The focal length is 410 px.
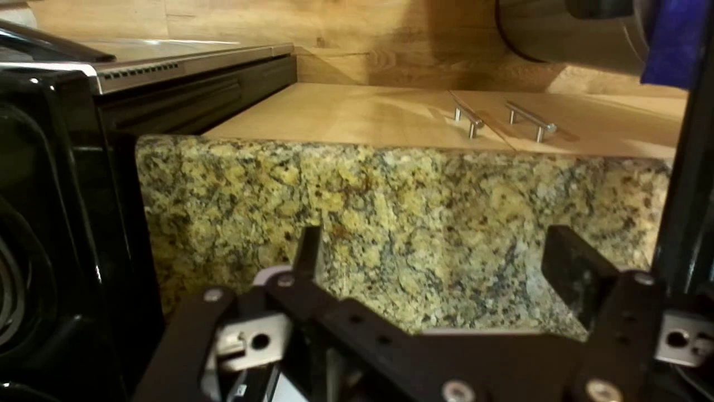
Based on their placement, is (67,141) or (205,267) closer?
(67,141)

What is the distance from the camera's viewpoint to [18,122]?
0.32 m

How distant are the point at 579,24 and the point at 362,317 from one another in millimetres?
762

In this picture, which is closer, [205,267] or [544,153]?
[544,153]

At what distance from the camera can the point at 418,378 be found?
72 mm

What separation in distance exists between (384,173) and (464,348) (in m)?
0.29

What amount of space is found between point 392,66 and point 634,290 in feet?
3.63

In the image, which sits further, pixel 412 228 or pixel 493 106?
pixel 493 106

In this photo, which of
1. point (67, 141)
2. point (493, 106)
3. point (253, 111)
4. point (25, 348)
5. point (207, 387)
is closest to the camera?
point (207, 387)

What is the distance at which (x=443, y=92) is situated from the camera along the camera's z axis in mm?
1029

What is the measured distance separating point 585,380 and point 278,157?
335 mm

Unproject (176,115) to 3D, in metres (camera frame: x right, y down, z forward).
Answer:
(-0.212, -0.100, 0.475)

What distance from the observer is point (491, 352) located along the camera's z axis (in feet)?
0.29

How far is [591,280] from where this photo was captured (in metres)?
0.13

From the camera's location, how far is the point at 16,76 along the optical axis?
0.31 metres

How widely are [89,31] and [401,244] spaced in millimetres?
1213

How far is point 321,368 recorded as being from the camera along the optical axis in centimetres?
9.7

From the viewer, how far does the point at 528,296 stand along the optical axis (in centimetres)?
41.9

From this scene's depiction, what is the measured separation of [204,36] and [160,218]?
90.5cm

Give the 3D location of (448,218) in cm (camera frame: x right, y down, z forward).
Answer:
(8.5, 1.6, 39.2)

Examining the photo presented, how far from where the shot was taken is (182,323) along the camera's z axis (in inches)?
3.78

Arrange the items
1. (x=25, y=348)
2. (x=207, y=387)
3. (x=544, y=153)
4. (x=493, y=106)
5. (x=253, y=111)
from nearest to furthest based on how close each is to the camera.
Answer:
(x=207, y=387) < (x=544, y=153) < (x=25, y=348) < (x=253, y=111) < (x=493, y=106)

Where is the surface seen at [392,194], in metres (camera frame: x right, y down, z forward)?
(0.031, -0.007, 0.386)
